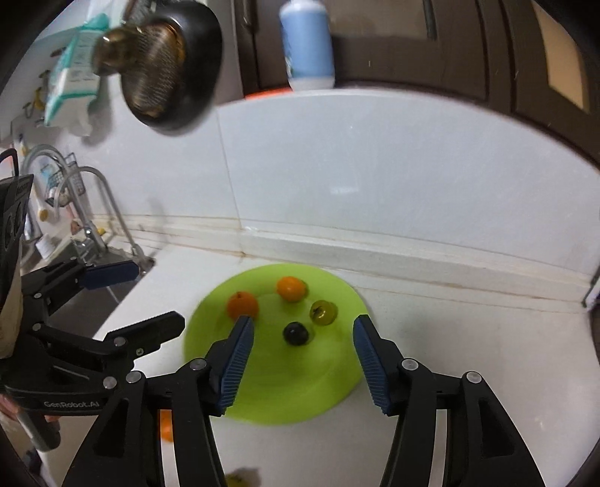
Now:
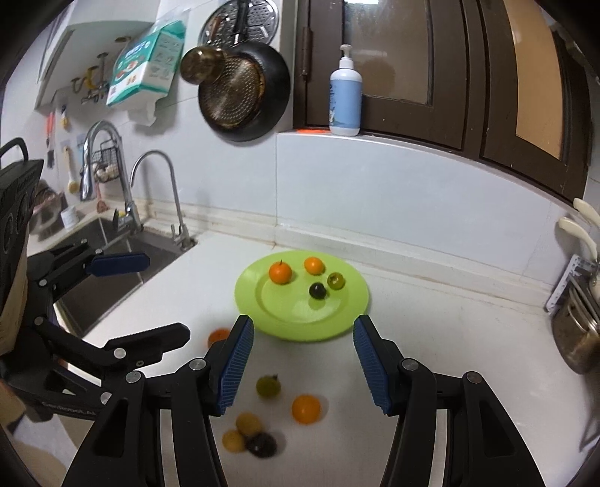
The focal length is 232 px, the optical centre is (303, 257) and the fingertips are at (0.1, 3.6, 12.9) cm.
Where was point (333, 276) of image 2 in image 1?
[318, 308]
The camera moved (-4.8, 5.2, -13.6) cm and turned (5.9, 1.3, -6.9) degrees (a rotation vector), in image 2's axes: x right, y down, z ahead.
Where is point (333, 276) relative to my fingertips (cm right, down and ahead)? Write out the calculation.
In image 1: (318, 308)
Lens distortion: small
Corrected for the turn = (318, 308) rotated by (-5.9, -1.3, 6.9) degrees = (305, 335)
Parallax in y = 335 - 276 = 59 px
Pixels from centre = 335 - 257 = 78 px
Depth = (focal length * move down - pixels from centre * move ahead) / parallax = (232 * 5.2 - 78 * (-13.6)) / 59 = (1206.4 - (-1060.8)) / 59 = 2267.2 / 59 = 38.4 cm
Right of the camera = (x - centre x) * depth / focal length = (333 - 303) * 38.4 / 232 = 5.0 cm
Down from the camera = (y - centre y) * depth / focal length = (276 - 257) * 38.4 / 232 = 3.1 cm
Offset = (right, down, depth) - fingertips = (5.0, 3.1, 38.4) - (0.1, 3.6, 12.9) = (4.9, -0.5, 25.5) cm
Would the fingertips close on that exact spot? no
